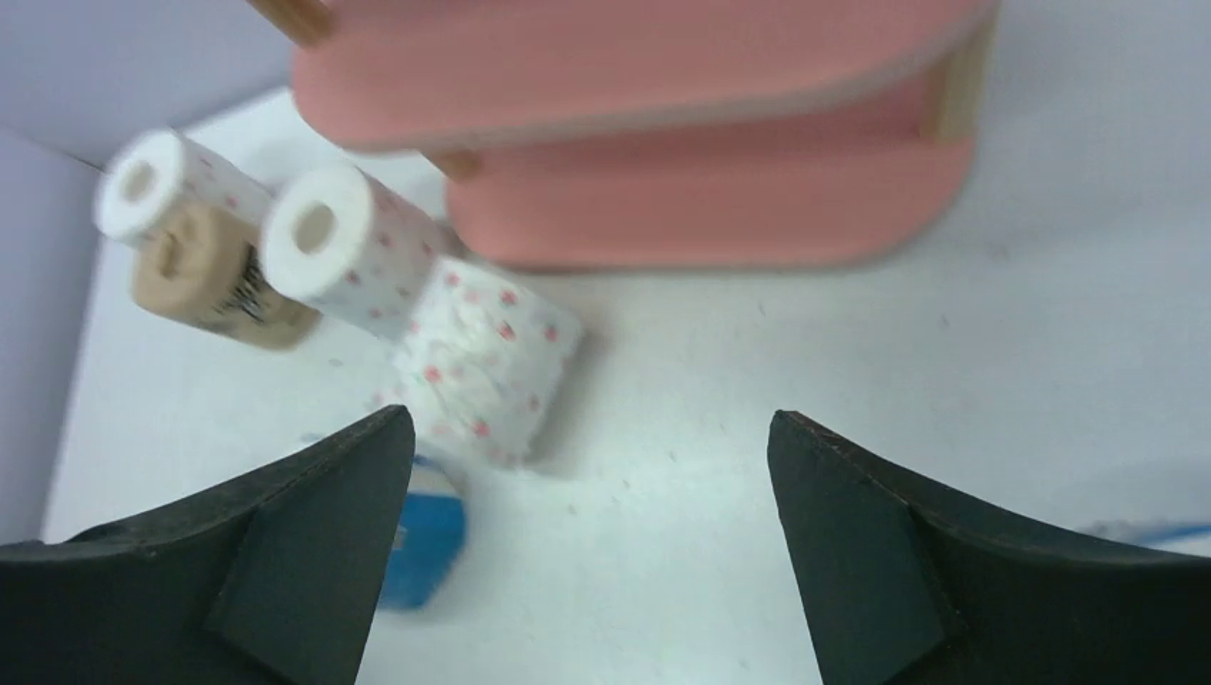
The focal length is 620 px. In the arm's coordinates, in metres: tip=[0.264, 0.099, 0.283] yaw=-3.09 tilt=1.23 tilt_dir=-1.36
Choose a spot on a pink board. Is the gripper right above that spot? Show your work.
Pink board: pixel (439, 74)
Spot straight below the gripper: (768, 497)
Error right in the picture ≈ -0.124 m
Error up in the picture ≈ 0.209 m
Picture right, in the arm's axes = (cos(yaw), sin(yaw)) = (cos(-3.09), sin(-3.09)) = (-0.999, -0.052)
Picture up, in the arm's axes = (-sin(yaw), cos(yaw)) = (0.052, -0.999)
Move = error right × picture right + error up × picture up = -0.124 × (-0.999, -0.052) + 0.209 × (0.052, -0.999) = (0.135, -0.202) m
Target = tip + move = (0.264, 0.099) + (0.135, -0.202) = (0.399, -0.103) m
Distance to move = √(0.135² + (-0.202)²) = 0.243 m
Lined up (within 0.02 m)? 0.243 ≥ 0.02, so no
